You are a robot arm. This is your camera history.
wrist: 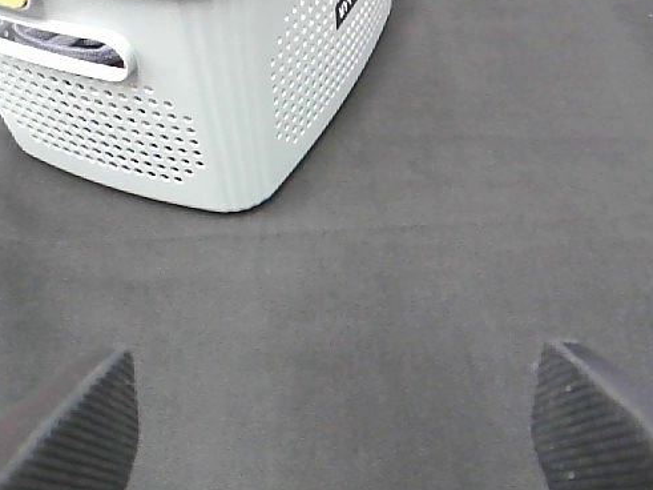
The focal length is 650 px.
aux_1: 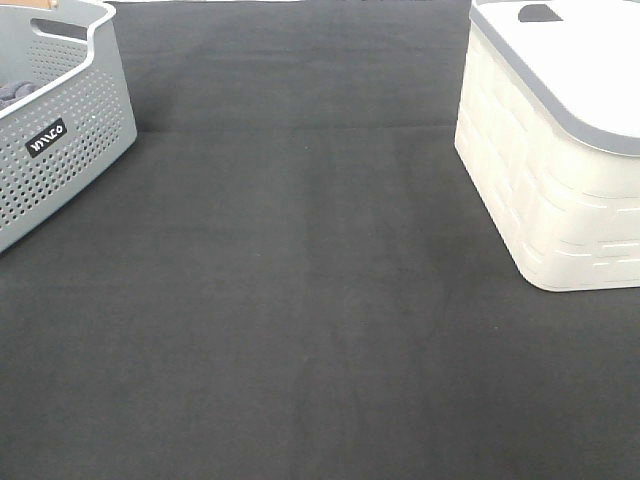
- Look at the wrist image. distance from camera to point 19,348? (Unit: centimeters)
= 42.6
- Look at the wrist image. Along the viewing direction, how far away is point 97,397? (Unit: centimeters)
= 10.3
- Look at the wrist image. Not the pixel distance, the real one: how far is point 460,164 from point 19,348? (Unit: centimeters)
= 34.2
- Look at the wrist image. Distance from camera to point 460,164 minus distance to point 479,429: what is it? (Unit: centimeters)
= 14.0
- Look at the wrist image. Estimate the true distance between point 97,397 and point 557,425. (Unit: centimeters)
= 7.4
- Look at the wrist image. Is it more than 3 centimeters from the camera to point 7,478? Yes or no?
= yes
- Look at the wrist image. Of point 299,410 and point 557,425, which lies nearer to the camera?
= point 557,425
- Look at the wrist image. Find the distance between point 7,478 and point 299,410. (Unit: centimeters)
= 32.3
